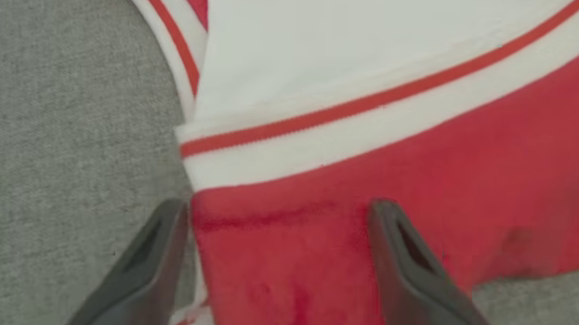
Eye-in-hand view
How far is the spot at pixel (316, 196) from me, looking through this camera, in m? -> 0.111 m from the camera.
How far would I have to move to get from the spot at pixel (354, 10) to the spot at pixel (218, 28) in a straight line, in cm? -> ~4.1 cm
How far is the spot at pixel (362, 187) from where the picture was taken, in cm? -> 11.2 cm.
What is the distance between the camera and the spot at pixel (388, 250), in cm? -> Roughly 9.0 cm.
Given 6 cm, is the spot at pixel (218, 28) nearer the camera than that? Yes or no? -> No.
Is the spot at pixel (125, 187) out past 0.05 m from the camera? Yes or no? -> Yes.
